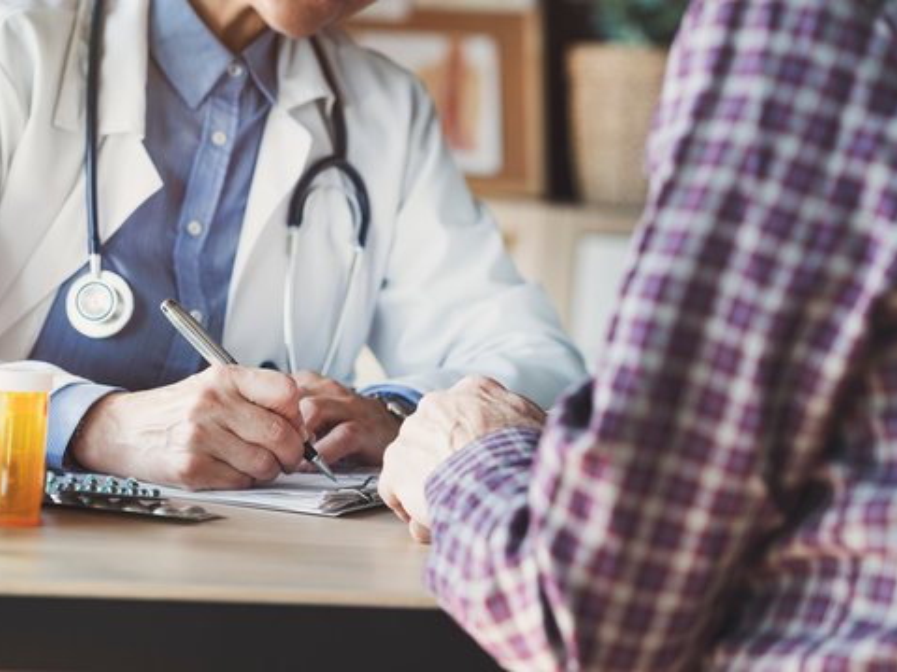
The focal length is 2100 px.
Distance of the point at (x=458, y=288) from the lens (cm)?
approximately 166.4cm
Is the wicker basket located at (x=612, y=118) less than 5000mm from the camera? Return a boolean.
true
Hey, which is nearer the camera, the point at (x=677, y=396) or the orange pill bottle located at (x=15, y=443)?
the point at (x=677, y=396)
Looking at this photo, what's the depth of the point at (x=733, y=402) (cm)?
approximately 90.6cm
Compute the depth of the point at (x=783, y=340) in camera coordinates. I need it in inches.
approximately 35.6in
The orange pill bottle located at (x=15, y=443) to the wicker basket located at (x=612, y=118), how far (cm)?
approximately 168.2cm
